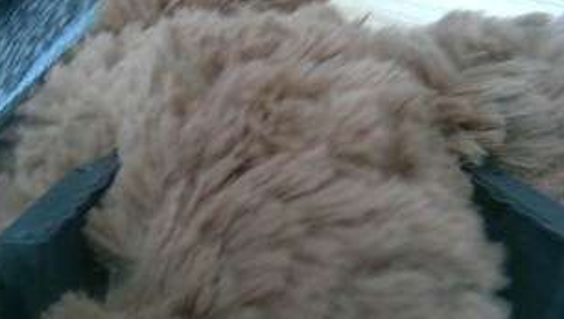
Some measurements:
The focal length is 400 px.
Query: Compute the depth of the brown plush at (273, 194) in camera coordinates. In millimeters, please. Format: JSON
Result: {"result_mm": 72}
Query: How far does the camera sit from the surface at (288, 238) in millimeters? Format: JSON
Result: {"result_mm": 69}
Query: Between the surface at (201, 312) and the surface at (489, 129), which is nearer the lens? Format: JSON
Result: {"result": "surface at (201, 312)"}
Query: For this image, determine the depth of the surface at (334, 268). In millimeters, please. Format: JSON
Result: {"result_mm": 68}
